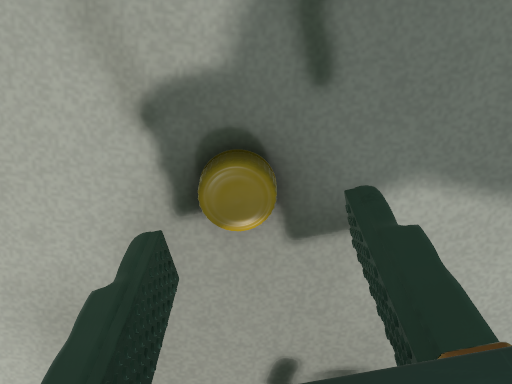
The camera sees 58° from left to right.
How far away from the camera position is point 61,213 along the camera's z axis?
7.72 inches

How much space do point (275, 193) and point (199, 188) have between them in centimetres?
2.9

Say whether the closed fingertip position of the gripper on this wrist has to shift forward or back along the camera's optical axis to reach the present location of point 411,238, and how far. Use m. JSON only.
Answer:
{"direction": "back", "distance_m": 0.042}

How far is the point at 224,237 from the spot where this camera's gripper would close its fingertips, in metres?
0.05

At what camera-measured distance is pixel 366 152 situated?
0.19m

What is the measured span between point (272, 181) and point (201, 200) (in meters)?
0.03

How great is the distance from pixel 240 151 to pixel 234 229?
0.102ft

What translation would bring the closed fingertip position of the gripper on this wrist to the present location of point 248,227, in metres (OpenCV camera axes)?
(-0.004, 0.000, 0.032)

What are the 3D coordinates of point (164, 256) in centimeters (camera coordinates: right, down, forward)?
(-2.9, 2.0, 14.5)

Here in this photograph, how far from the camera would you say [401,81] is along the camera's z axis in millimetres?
174

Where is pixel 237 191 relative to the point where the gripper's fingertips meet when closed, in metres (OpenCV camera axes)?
(-0.008, -0.015, 0.026)

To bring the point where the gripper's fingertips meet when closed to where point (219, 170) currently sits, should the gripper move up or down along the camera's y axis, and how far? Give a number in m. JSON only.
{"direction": "up", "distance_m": 0.022}

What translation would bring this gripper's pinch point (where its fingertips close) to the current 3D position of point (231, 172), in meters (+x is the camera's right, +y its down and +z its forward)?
(-0.010, -0.022, 0.023)

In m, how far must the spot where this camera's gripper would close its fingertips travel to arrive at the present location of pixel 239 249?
0.05

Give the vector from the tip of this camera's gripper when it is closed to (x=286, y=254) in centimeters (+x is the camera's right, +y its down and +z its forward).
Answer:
(1.3, 1.3, 5.2)

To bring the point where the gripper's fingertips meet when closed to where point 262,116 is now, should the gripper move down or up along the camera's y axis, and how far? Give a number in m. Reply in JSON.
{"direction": "up", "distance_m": 0.044}

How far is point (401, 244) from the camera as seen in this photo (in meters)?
0.11

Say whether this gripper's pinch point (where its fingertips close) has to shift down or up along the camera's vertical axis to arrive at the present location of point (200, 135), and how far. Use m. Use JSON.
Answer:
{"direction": "up", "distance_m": 0.037}

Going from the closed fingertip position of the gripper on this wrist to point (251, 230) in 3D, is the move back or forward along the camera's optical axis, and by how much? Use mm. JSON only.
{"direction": "forward", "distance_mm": 48}

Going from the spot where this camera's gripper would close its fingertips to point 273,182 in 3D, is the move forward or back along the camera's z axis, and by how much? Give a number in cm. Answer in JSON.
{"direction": "forward", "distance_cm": 2.7}
